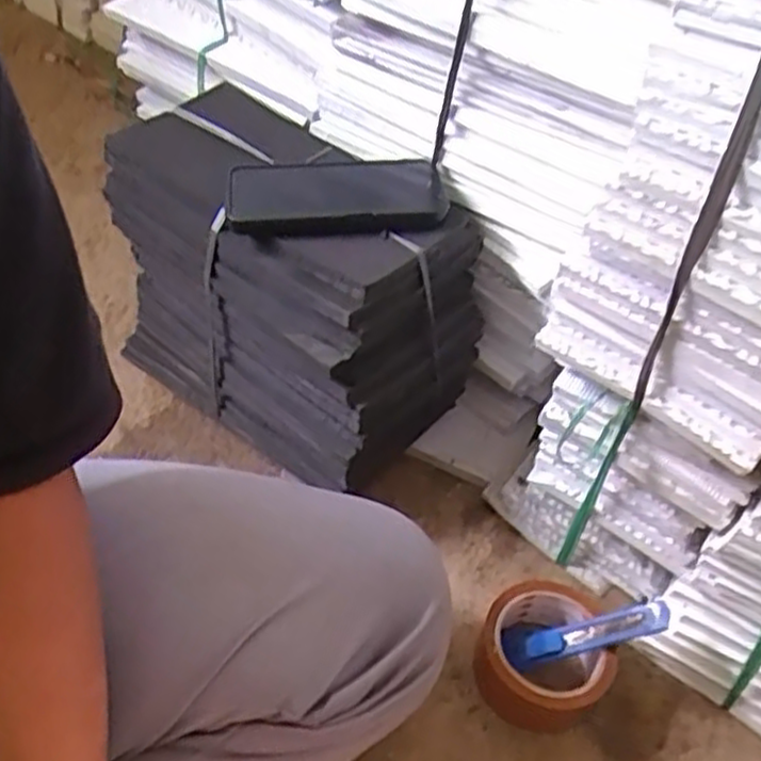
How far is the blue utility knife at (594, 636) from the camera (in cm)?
59.2
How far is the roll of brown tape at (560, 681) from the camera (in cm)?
60.3
